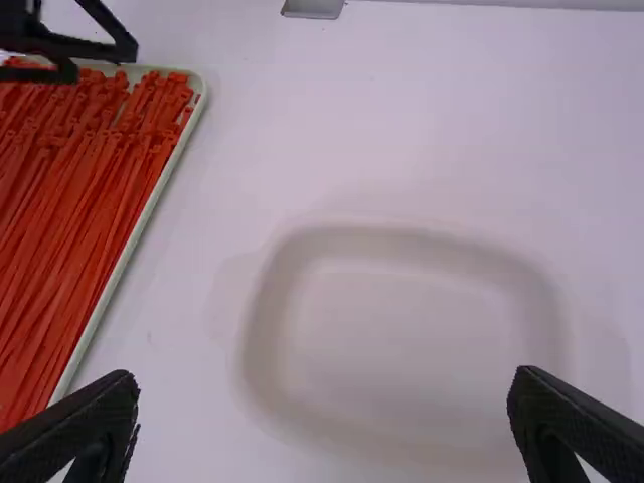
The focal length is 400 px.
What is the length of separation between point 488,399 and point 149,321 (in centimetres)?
24.2

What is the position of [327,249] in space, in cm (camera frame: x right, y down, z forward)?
(0.3, 0.2, 28.3)

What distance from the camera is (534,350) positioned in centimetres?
23.4

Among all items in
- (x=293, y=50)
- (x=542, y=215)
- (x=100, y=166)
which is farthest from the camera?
(x=293, y=50)

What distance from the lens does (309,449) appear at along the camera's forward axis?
0.246 meters

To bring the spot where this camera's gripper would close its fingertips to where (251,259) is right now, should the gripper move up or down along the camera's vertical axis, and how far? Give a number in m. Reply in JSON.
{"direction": "up", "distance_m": 0.025}

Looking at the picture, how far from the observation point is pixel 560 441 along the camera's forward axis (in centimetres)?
7.6

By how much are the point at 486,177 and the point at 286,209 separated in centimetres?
15.8

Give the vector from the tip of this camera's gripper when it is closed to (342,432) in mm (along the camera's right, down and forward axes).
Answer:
(11, 81, 150)

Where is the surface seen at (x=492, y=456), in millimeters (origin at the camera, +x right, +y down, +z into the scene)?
(93, 116, 215)

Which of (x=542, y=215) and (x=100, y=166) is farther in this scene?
(x=100, y=166)

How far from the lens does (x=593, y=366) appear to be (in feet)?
0.786

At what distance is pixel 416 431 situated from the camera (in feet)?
0.780

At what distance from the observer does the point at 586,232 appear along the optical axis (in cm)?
27.4

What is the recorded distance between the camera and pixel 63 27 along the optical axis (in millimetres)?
464

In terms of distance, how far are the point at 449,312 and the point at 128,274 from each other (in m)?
0.248

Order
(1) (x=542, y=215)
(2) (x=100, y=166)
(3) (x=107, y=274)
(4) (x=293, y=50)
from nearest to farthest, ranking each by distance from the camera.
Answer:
(1) (x=542, y=215) < (3) (x=107, y=274) < (2) (x=100, y=166) < (4) (x=293, y=50)

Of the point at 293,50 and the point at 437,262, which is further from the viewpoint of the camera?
the point at 293,50

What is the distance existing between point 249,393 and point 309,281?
87 mm

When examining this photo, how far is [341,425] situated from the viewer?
0.809 ft

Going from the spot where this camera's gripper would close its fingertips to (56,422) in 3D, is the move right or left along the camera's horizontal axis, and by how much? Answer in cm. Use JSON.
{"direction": "left", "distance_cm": 4.7}

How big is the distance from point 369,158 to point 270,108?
0.363 ft

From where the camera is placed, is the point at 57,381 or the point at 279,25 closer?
the point at 57,381

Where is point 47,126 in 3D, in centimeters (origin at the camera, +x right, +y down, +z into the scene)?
(-27.1, -11.8, 38.4)

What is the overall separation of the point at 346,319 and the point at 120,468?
0.644ft

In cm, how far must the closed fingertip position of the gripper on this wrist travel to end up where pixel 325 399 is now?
17.2

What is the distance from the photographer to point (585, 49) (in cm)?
33.8
